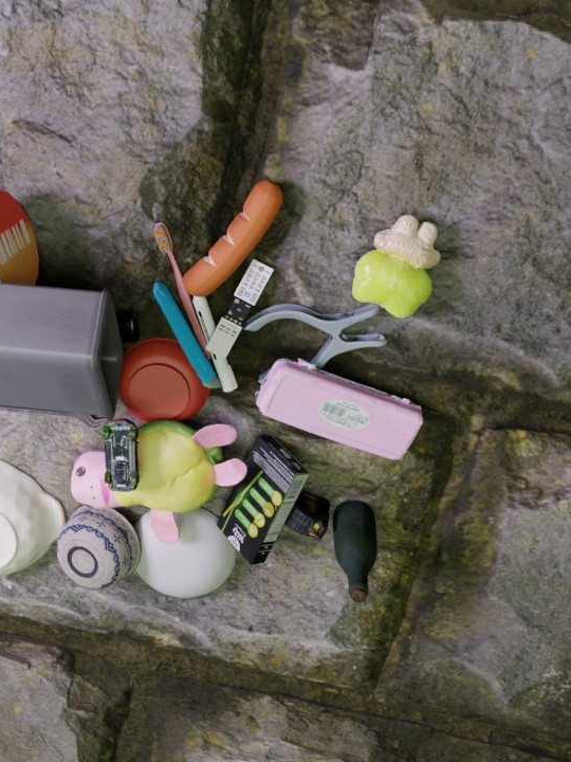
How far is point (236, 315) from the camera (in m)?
1.161
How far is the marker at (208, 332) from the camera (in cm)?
119.6
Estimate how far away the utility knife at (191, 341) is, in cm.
118.9
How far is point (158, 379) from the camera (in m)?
1.206
